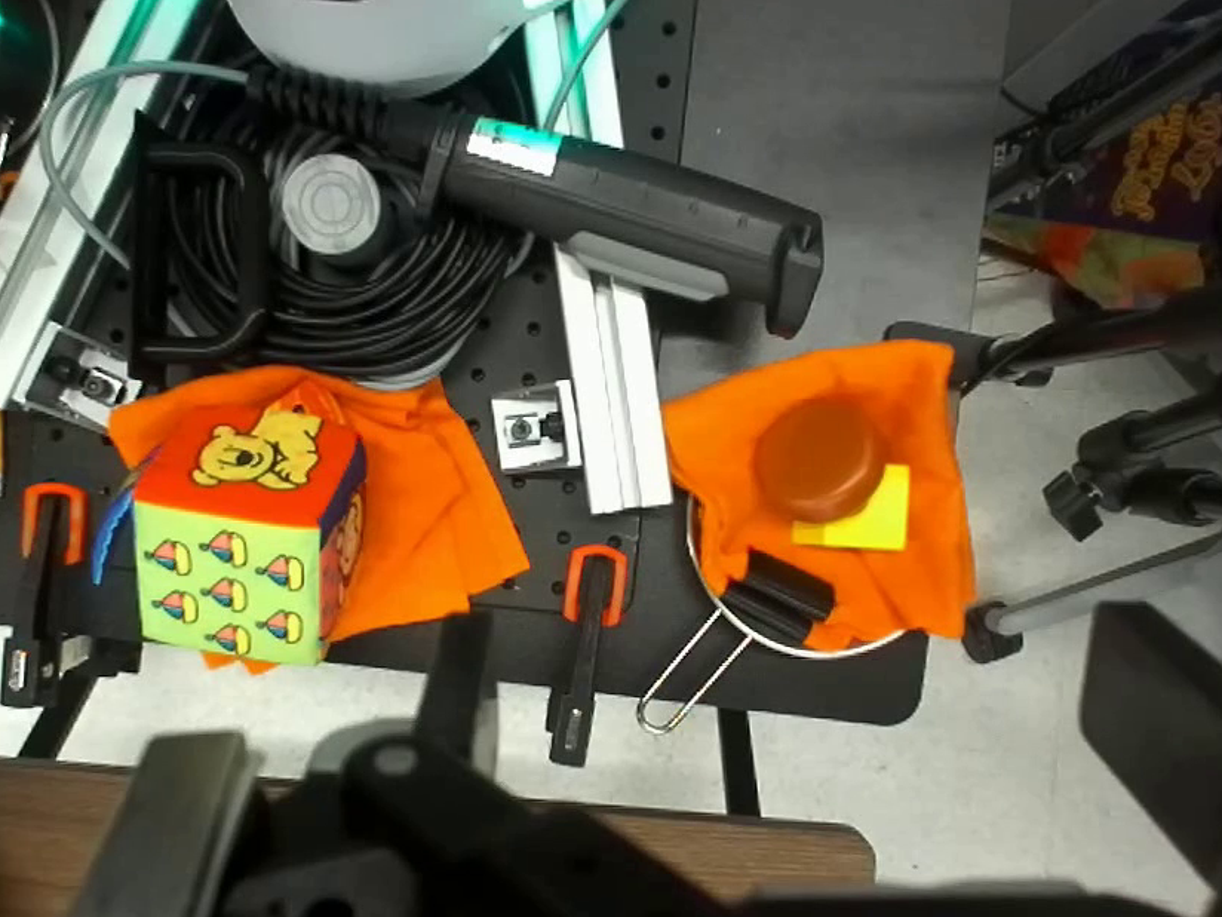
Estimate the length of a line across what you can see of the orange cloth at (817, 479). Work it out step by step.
True span ≈ 14.7 cm
Endpoints: (804, 355), (835, 648)
Span in the image = √((835 - 804)² + (648 - 355)²) = 295 px
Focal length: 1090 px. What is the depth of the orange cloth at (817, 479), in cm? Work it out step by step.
Distance = focal length × true span / span in the image = 1090 × 14.7 / 295 = 54.3 cm
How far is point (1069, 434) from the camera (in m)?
1.256
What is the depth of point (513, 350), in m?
0.535
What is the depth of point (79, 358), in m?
0.522
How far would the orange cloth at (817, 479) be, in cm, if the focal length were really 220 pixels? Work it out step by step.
Distance = focal length × true span / span in the image = 220 × 14.7 / 295 = 11.0 cm
